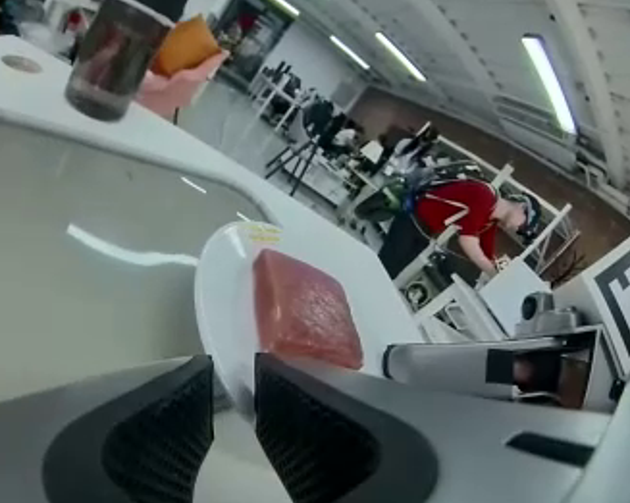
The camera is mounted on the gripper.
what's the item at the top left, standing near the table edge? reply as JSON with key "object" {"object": "dark translucent cup-like container"}
What's the distance to the meat at [301, 309] from the camera position? 14.8 cm.
Tell me how far into the scene the point at [341, 195] sits, measured from the camera. 412.5 cm.
Estimate the depth separation of the point at [467, 228] relative to the point at [89, 76]. 142.9 cm.
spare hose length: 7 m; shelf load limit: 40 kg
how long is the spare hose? 7 m
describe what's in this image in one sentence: A wrist or gripper camera view of two dark gripper fingers near a white plate holding a reddish slab, with a person in a red shirt working in the background.
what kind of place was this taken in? It looks like an indoor workshop or lab with strip lights on the ceiling.
Report the depth value at the point at [133, 211]. 20.9 cm.
